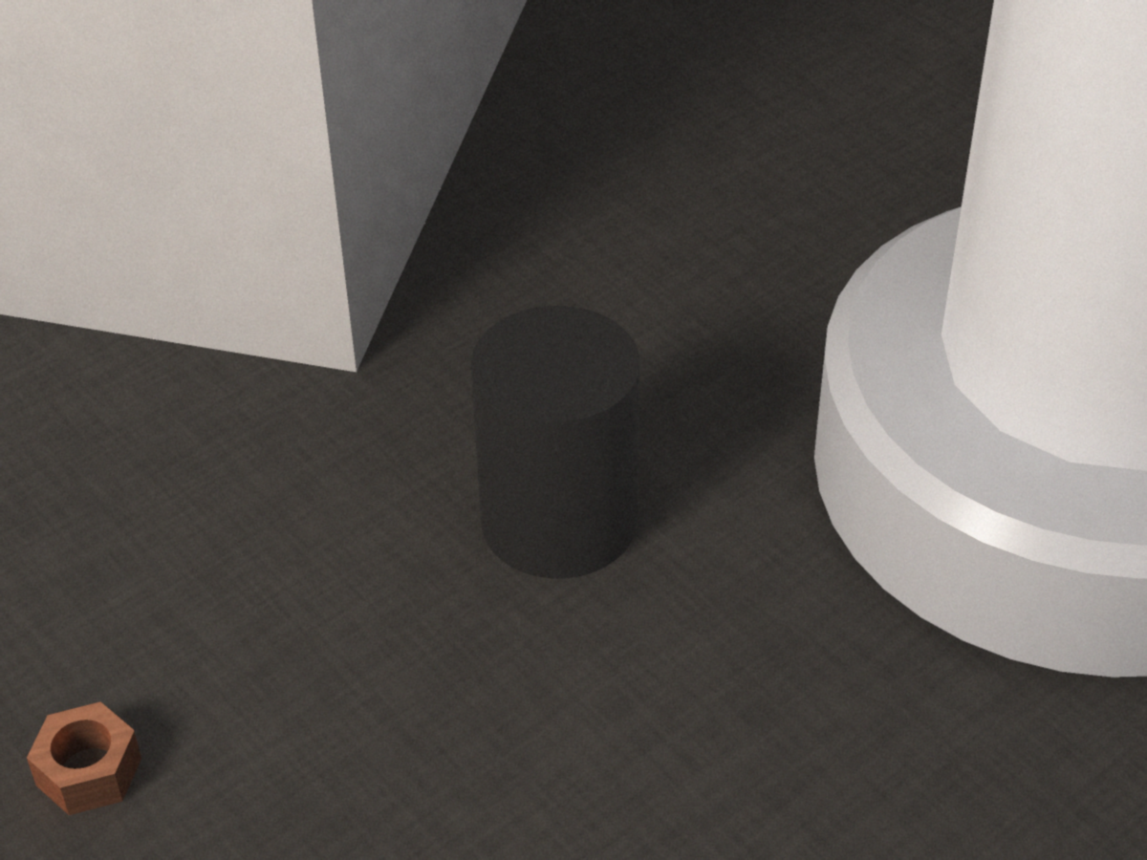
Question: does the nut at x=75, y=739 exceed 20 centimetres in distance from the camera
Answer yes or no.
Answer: yes

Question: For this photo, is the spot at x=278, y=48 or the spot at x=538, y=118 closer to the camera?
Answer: spot at x=278, y=48

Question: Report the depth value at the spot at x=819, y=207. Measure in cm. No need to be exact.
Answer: 47

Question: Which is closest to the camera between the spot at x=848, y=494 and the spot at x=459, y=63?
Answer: spot at x=848, y=494

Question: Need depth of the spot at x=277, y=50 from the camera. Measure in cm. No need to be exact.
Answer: 37

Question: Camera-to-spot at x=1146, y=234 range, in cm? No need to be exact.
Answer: 32

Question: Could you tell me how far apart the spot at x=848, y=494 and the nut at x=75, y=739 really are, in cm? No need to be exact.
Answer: 15

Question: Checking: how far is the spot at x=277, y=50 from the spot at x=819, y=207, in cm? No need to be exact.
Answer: 14

